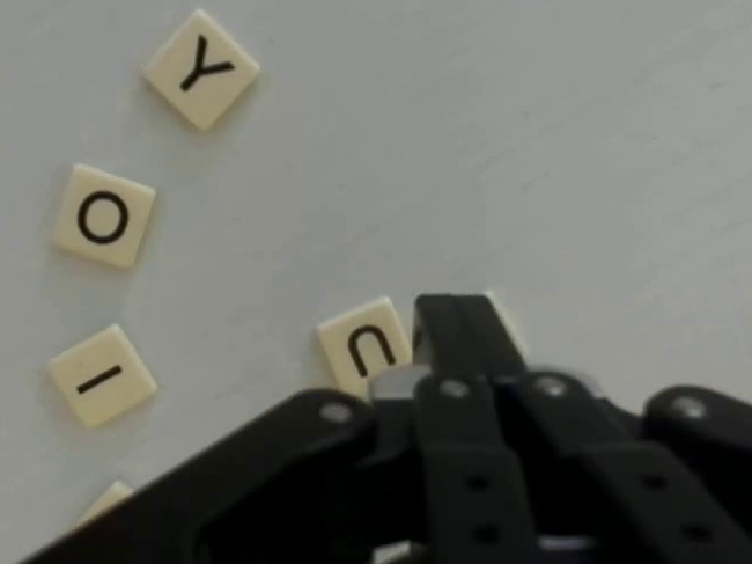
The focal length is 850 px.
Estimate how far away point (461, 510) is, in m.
0.093
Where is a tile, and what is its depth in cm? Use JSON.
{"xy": [200, 70], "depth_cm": 17.9}
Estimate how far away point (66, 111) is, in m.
0.183
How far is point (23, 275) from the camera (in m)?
0.189
